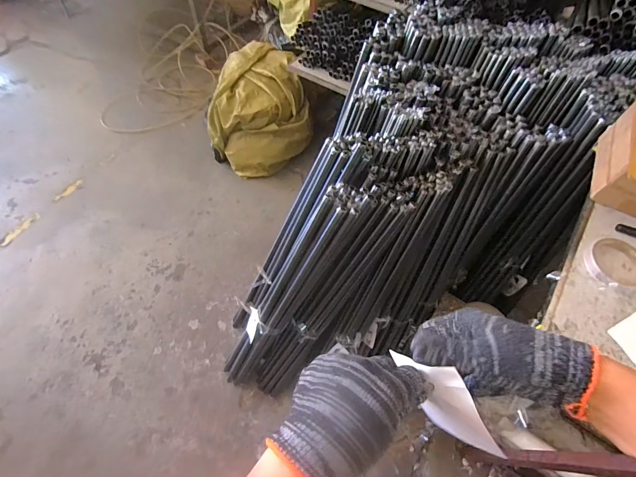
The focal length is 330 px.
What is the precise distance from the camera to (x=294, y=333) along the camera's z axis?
103.2cm

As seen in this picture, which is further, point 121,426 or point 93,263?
point 93,263

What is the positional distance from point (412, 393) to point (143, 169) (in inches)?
70.57

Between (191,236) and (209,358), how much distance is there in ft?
1.824

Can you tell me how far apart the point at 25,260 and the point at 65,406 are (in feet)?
2.261

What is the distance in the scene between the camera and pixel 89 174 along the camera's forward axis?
1706mm

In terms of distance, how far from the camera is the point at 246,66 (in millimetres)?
1590

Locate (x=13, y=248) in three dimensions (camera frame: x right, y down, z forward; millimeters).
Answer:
(-1329, 45, 1463)

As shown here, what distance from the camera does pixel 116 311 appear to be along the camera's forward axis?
1321 millimetres

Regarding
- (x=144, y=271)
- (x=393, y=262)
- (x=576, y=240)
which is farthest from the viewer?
(x=144, y=271)

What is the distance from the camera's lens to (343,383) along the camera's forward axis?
0.262m

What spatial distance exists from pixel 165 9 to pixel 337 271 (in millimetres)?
2091

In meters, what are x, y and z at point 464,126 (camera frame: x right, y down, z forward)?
(0.368, -0.280, 0.843)

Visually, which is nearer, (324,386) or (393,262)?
(324,386)

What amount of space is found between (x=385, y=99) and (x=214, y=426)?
1184mm

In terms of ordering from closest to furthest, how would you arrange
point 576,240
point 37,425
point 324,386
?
point 324,386, point 576,240, point 37,425

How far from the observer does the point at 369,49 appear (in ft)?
3.116

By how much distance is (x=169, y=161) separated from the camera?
1.708 meters

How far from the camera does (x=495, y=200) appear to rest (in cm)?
90.7

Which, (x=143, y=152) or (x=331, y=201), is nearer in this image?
(x=331, y=201)

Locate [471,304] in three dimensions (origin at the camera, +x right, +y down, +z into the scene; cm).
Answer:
(51.5, 22.0, 111.3)

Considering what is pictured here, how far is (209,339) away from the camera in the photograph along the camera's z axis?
1.291 meters

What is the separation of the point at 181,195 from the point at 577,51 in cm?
154.6
